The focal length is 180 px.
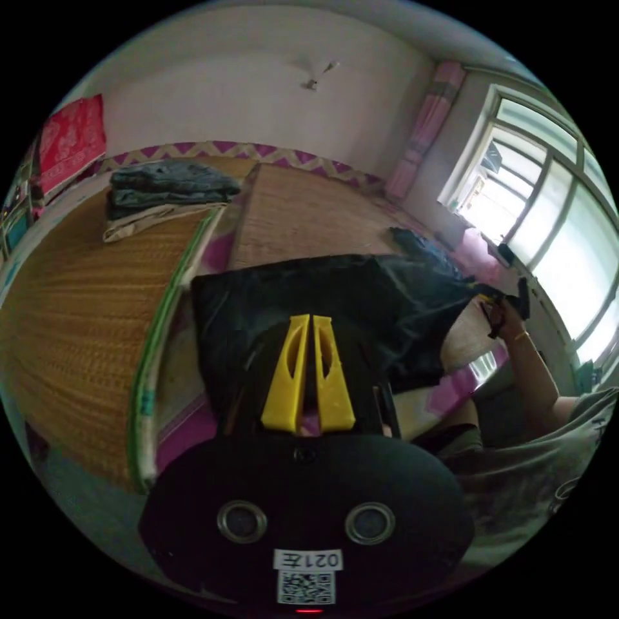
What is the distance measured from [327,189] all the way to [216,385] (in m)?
1.562

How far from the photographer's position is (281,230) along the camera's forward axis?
0.570 meters

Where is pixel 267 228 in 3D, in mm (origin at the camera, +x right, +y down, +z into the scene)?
(-143, -285, 553)

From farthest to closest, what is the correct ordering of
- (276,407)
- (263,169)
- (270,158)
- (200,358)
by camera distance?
(270,158) > (263,169) > (200,358) > (276,407)

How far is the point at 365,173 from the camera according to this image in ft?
6.336

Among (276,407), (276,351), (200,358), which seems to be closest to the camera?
(276,407)

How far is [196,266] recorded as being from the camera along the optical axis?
1.222ft

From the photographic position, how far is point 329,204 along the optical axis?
96.8 centimetres

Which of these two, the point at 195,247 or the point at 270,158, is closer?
the point at 195,247

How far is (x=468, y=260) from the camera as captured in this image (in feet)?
3.357

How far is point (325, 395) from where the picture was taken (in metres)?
0.071

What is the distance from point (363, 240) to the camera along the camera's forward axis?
737mm

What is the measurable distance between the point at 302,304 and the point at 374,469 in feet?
1.087

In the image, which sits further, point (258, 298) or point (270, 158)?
point (270, 158)

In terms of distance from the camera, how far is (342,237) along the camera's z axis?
679 mm

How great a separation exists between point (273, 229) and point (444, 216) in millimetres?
1944

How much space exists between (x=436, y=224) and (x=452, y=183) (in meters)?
0.526

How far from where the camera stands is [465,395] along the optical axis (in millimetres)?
380

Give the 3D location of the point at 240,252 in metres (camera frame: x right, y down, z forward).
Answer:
(-0.181, -0.161, 0.433)

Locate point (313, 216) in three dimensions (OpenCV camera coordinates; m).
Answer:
(0.011, -0.440, 0.745)

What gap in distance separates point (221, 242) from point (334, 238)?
399 millimetres

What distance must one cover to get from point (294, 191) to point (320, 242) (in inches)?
25.14
